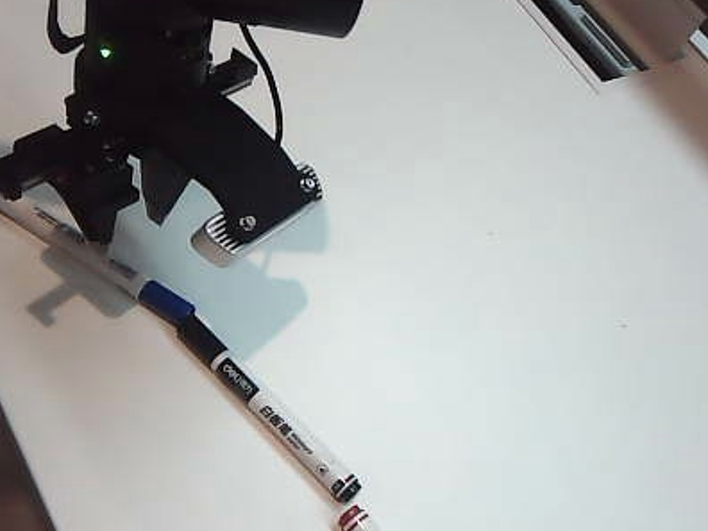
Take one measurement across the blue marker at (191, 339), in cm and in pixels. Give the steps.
True span ≈ 26.7 cm
Edges: (34, 206), (361, 484)
Span in pixels = sqrt((361 - 34)^2 + (484 - 206)^2) = 429 px
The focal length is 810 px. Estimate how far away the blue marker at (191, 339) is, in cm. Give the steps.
Depth = focal length * true span / span in pixels = 810 * 26.7 / 429 = 50.4 cm
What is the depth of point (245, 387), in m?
0.474
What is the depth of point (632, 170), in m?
0.689
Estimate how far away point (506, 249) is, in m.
0.603
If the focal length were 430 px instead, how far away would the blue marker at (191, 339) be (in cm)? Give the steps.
Depth = focal length * true span / span in pixels = 430 * 26.7 / 429 = 26.8 cm
